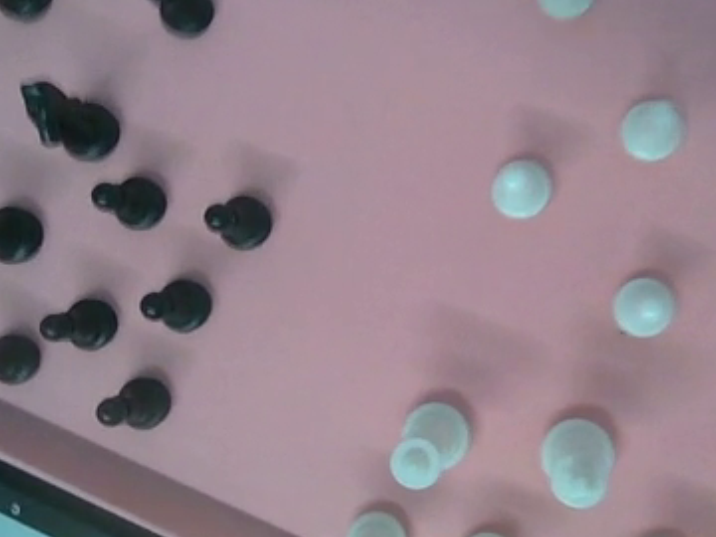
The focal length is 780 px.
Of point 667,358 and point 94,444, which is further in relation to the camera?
point 94,444

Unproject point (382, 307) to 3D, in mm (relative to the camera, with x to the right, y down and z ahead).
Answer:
(7, 11, 224)

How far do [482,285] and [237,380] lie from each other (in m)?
0.078

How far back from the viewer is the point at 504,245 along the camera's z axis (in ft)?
0.710

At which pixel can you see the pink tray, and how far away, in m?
(317, 86), 0.230 m

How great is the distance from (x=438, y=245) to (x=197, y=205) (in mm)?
72

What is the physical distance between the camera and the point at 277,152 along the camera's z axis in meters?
0.232

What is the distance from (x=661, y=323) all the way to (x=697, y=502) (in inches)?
2.00

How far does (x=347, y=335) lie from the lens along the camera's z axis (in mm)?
226

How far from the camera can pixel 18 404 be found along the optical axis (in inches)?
9.82

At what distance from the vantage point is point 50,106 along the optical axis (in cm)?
22.1

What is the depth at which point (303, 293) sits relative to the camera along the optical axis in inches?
9.04

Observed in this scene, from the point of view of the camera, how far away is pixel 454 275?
8.65 inches

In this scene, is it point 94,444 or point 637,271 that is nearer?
point 637,271

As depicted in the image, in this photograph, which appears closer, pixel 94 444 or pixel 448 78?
pixel 448 78

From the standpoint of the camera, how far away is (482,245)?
0.715 feet

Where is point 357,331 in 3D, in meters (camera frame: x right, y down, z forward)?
(0.000, 0.018, 0.226)

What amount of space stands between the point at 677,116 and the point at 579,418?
0.282ft
